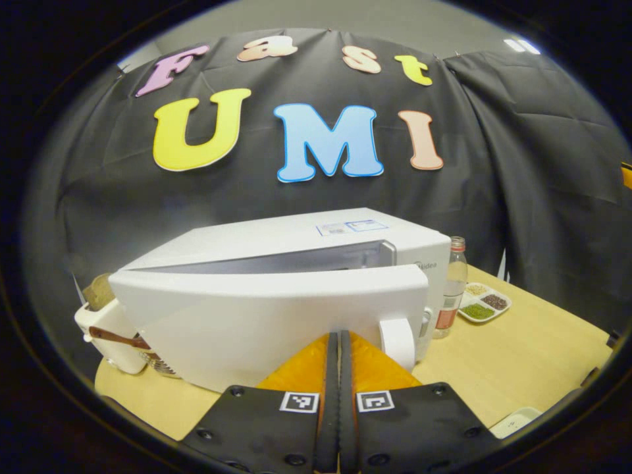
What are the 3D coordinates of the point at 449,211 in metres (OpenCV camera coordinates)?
(0.525, -0.119, 0.709)

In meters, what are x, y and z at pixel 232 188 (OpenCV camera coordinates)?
(-0.263, -0.169, 0.601)

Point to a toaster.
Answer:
(108,322)

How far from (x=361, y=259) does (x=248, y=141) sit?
57.7 centimetres

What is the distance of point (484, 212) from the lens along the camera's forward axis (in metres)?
0.73

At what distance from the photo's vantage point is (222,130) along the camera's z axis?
1.800ft

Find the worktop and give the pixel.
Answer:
[528, 356]

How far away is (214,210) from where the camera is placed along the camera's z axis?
1.964 ft

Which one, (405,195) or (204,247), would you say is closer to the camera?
(204,247)

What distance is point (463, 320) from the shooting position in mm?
372

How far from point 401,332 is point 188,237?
0.37 m

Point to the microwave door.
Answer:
(259, 322)

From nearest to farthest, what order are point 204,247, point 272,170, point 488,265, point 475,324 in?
1. point 204,247
2. point 475,324
3. point 272,170
4. point 488,265

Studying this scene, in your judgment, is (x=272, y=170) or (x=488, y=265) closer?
(x=272, y=170)

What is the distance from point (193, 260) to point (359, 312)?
0.611 ft

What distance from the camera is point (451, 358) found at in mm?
276

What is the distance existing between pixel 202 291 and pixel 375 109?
2.741ft

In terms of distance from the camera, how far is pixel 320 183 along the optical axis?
0.65 meters

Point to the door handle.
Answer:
(394, 346)

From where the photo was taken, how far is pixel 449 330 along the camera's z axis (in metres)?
0.34

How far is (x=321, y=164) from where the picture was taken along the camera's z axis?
0.63 meters
